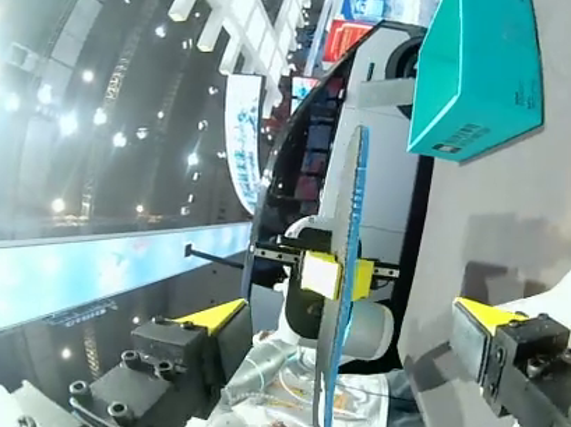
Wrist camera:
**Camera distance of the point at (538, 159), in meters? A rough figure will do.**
0.29 m

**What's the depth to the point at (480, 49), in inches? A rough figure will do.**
12 in

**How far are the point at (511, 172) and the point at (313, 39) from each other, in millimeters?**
7538 mm

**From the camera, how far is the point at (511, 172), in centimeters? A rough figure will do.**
37 cm

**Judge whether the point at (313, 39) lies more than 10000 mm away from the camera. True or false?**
false

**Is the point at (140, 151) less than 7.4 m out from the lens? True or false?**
true

